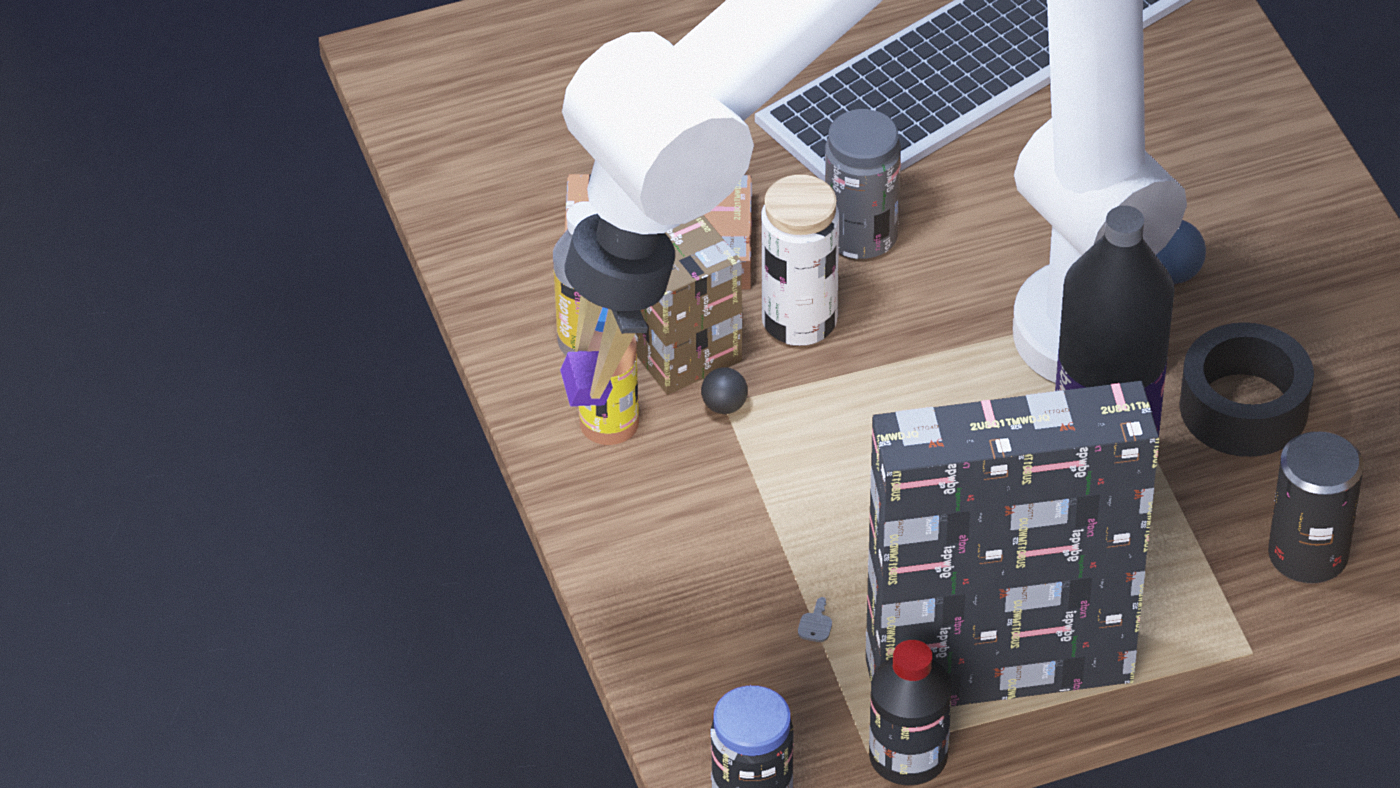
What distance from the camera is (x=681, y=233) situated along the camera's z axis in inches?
138.99

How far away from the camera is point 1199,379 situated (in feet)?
11.551

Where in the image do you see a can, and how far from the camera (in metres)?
(1315, 507), 3.359 metres

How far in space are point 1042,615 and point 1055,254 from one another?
1.232ft

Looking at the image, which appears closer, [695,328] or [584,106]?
[584,106]

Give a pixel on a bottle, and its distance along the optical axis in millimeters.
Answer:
(910, 716), 3239 millimeters

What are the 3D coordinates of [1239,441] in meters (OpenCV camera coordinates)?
(0.451, 0.040, 3.514)

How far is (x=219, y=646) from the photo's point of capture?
438.4 cm

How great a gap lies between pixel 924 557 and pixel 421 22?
3.054ft

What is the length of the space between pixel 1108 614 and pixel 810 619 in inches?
10.16

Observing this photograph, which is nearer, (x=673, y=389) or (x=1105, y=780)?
(x=673, y=389)

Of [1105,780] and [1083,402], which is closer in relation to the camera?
[1083,402]

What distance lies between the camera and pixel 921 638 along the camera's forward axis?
3282mm

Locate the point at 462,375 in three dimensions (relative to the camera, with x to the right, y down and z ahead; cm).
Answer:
(-20.4, -1.6, 361.8)

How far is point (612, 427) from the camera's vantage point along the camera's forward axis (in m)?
3.528

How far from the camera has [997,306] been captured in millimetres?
3644

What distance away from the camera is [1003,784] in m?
3.319

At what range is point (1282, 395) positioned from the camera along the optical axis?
3508 mm

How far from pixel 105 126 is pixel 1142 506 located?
6.624 feet
